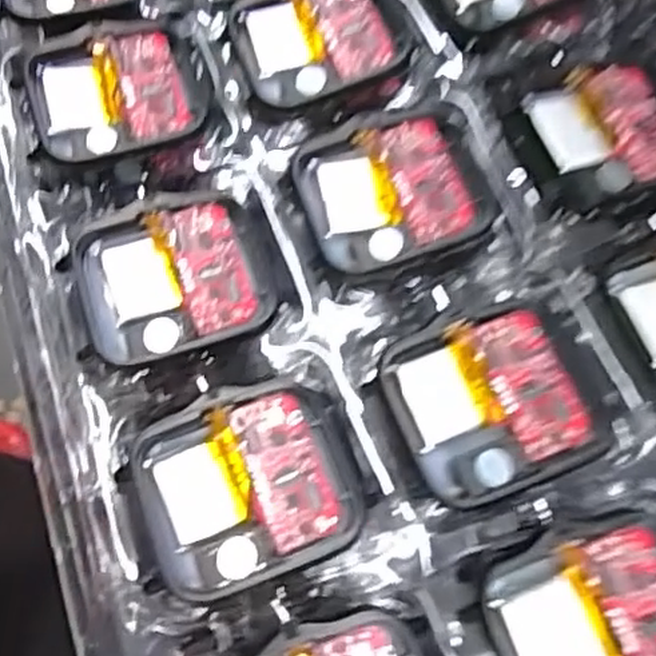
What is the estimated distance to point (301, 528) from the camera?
0.164 metres

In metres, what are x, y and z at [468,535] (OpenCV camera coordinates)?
(0.026, 0.040, 0.164)

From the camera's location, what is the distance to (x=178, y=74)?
19.4 centimetres

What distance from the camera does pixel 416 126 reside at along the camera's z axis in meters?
0.191

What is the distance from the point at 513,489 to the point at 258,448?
5.2cm

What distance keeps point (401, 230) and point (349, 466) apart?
0.057 metres

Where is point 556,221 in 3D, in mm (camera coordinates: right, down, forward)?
(51, -26, 184)

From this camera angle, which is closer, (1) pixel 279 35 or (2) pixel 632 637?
(2) pixel 632 637

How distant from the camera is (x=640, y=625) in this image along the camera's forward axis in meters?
0.162

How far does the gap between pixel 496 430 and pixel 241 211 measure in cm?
7.6

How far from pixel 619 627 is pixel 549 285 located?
0.068 meters

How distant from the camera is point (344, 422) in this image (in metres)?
0.170

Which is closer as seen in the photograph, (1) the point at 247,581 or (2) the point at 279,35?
(1) the point at 247,581

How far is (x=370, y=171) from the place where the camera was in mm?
190

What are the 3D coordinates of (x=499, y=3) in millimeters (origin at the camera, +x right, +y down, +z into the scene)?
(45, -87, 203)

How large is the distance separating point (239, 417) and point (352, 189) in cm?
6.2

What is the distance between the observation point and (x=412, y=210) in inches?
7.35

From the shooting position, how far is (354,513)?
16.5 cm

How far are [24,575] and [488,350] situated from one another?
10.80 inches

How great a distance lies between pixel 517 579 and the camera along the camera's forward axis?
0.533 feet
